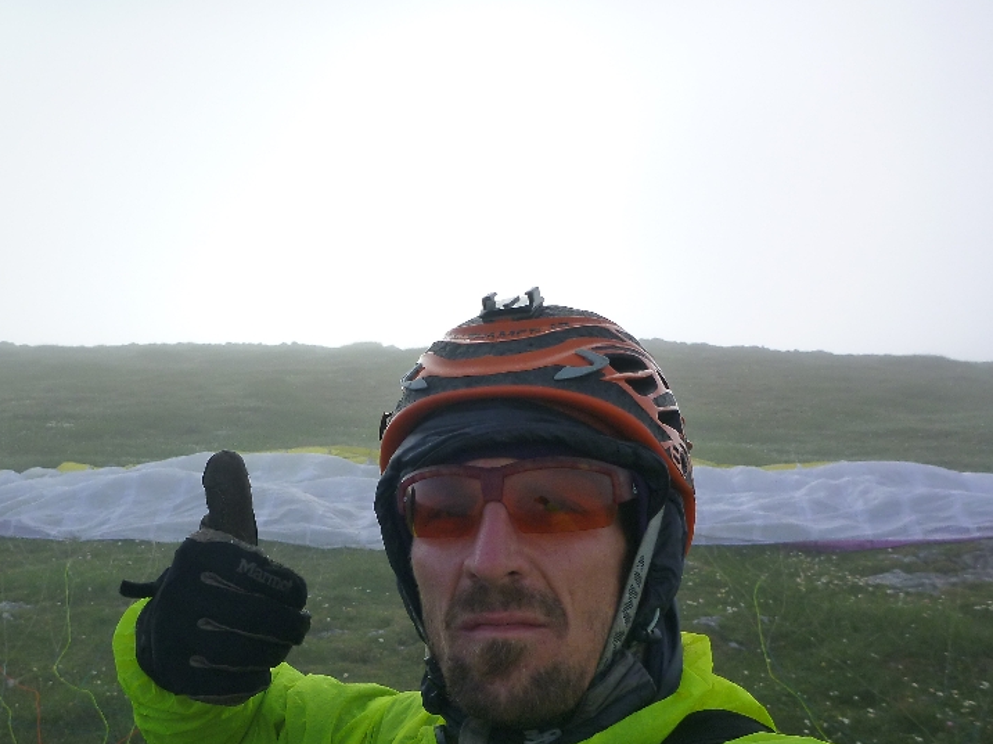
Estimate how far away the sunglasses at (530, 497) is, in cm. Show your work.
Opposite edges: (397, 503), (635, 491)
Actual span: about 14.3 cm
Apparent span = sqrt((635 - 397)^2 + (503 - 491)^2) = 238 px
Focal length: about 1150 px
Depth = focal length * actual span / apparent span = 1150 * 14.3 / 238 = 69.1 cm
